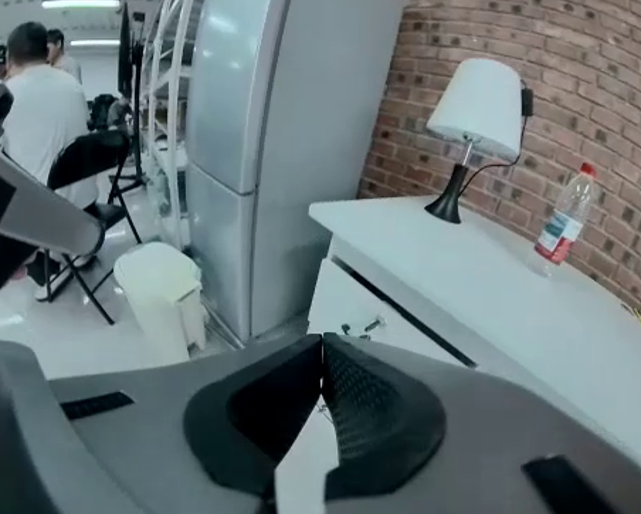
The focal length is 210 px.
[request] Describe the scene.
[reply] A robot gripper with dark fingers points toward a white cabinet with a lamp and a plastic bottle on top, against a brick-patterned wall. A tall grey refrigerator and a whitish bin stand to the left. Farther back, people are in a bright room with a black folding chair and white shelving.
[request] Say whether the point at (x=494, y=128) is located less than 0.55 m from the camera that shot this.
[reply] Yes
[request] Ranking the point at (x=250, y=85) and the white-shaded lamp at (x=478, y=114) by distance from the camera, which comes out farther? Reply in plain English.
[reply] Between the point at (x=250, y=85) and the white-shaded lamp at (x=478, y=114), the one lying at greater depth is the point at (x=250, y=85).
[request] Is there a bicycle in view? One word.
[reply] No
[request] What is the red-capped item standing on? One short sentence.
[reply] The bottle with the red cap is on the white cabinet.
